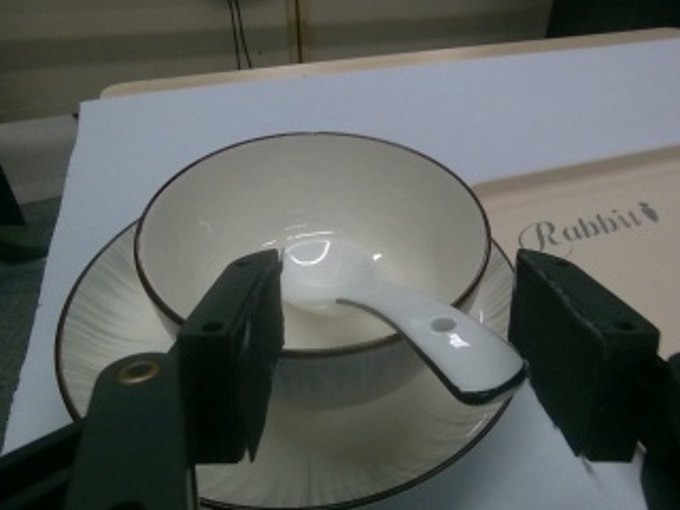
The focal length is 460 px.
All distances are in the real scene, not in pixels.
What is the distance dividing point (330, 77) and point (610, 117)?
0.251 metres

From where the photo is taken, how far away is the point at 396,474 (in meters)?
0.137

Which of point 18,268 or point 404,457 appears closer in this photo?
point 404,457

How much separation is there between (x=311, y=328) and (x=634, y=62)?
1.636 ft

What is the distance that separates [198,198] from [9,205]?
1205 millimetres

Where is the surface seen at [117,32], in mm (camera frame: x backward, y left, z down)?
(-1220, 582, -583)

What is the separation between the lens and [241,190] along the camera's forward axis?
0.621 ft

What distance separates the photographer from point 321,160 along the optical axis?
0.200m

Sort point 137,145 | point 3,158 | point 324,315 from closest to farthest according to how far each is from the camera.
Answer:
point 324,315 → point 137,145 → point 3,158

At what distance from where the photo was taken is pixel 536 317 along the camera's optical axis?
8.9cm

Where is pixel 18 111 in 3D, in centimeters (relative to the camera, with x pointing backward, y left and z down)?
(-125.9, 86.7, -38.7)

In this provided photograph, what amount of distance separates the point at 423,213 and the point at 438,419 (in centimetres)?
7.8

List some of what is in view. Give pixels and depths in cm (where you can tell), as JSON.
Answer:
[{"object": "dark-rimmed white bowl", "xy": [311, 228], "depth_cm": 20.5}, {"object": "ribbed saucer", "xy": [105, 319], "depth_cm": 18.2}, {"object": "white spoon", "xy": [423, 330]}]

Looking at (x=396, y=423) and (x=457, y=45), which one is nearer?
(x=396, y=423)

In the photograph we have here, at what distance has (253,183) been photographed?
19.2 cm

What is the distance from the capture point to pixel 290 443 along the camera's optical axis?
15.8 centimetres

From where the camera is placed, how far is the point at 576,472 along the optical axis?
161mm

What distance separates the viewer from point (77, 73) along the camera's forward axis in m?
1.245
